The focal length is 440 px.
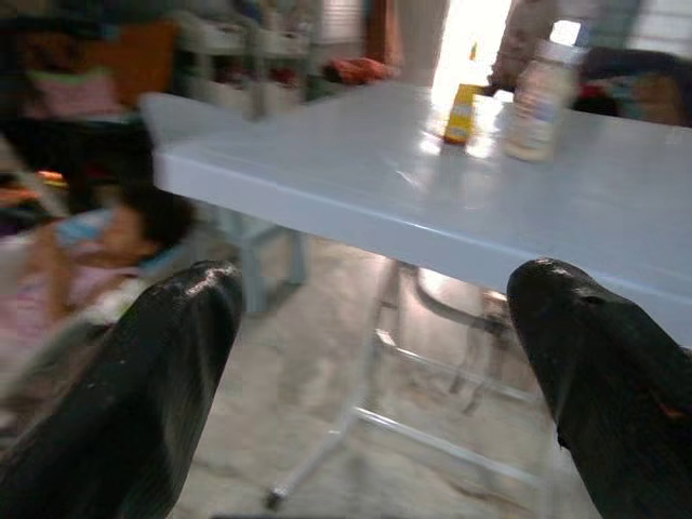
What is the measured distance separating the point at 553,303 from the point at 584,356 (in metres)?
0.01

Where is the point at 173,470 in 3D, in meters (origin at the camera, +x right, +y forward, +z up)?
(-0.028, 0.071, -0.034)

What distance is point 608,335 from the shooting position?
70 millimetres

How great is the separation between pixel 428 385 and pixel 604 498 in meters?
1.16

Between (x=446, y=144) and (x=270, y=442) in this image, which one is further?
(x=270, y=442)

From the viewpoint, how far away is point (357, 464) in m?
0.96

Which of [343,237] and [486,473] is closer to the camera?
[343,237]

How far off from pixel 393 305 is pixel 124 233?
2.054ft

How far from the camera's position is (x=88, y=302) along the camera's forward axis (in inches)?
36.33

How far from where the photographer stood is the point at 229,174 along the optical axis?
0.47 metres

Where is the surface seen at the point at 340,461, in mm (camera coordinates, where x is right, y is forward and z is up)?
(-23, 961, -440)

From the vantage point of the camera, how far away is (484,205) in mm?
462

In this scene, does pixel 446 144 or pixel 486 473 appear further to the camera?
pixel 486 473

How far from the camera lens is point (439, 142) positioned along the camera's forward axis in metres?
0.65

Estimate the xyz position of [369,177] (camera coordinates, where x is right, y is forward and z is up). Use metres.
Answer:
(0.021, 0.495, 0.091)

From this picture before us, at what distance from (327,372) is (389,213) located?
0.83m

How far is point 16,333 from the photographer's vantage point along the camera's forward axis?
885 mm

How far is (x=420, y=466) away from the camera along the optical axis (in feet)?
3.18

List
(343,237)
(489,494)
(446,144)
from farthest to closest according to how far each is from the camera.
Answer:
(489,494), (446,144), (343,237)

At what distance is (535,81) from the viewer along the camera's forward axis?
0.55 m

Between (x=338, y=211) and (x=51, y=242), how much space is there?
818mm

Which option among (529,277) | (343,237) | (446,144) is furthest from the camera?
(446,144)

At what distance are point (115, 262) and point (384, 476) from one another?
76.7cm
